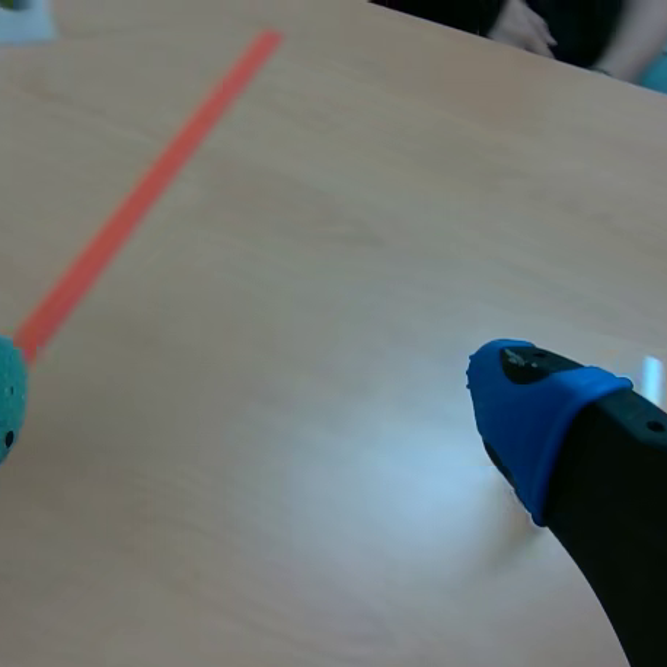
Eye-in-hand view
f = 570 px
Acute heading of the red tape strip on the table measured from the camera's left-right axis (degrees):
69
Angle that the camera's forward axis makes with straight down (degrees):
32
